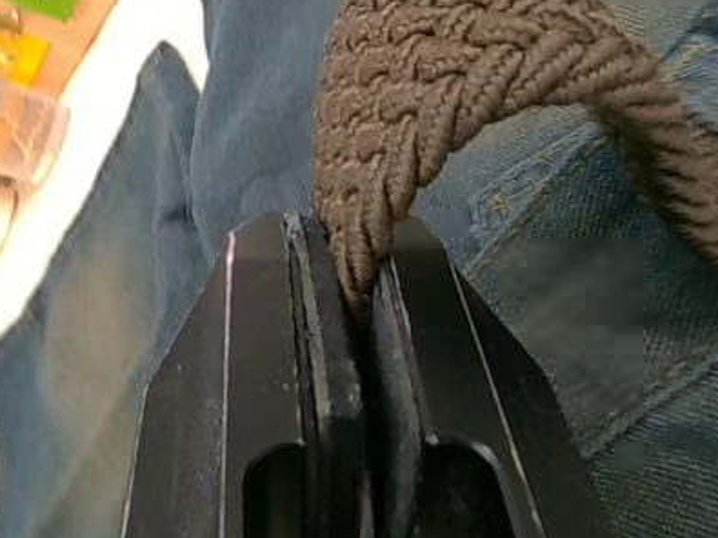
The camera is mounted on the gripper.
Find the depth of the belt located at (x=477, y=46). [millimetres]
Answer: about 70 millimetres
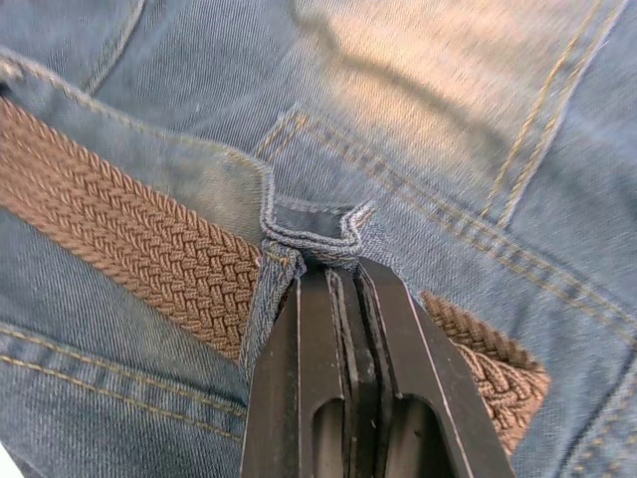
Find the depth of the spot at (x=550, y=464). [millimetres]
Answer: about 98 millimetres
